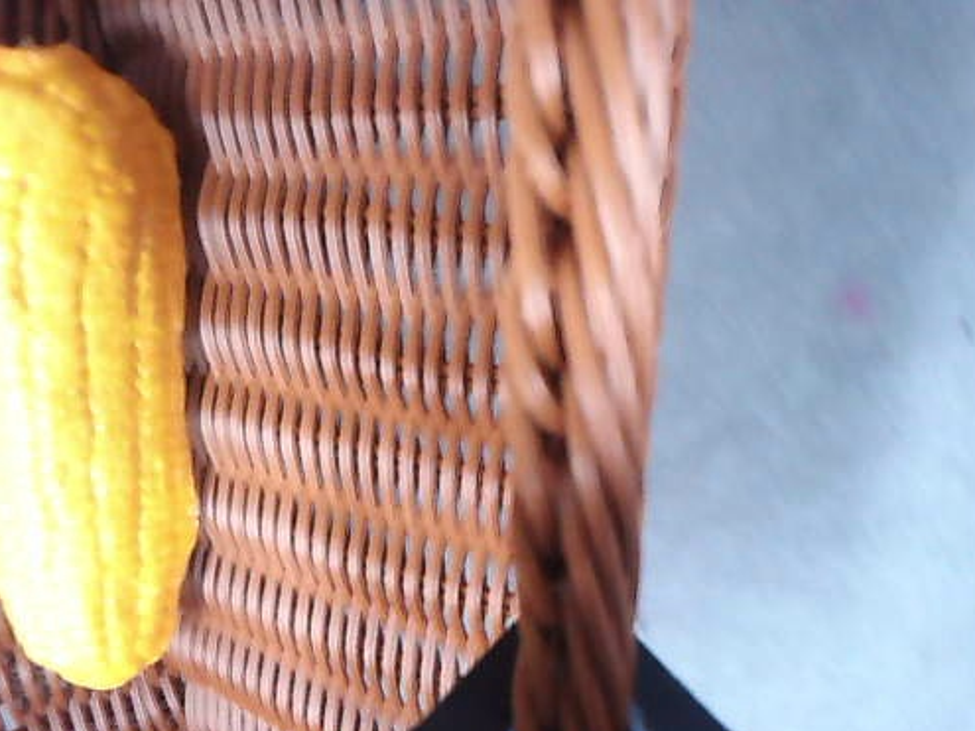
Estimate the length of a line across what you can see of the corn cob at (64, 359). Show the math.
Actual span: about 13.8 cm
Edge pixels: (48, 47), (81, 687)
Apparent span = sqrt((81 - 48)^2 + (687 - 47)^2) = 641 px
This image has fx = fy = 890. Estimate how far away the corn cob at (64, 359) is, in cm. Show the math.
Distance from the camera = focal length * actual span / apparent span = 890 * 13.8 / 641 = 19.2 cm
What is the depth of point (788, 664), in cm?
32.2
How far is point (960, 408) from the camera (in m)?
0.301
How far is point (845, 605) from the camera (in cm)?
31.7
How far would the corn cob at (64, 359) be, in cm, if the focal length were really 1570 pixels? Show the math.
Distance from the camera = focal length * actual span / apparent span = 1570 * 13.8 / 641 = 33.8 cm
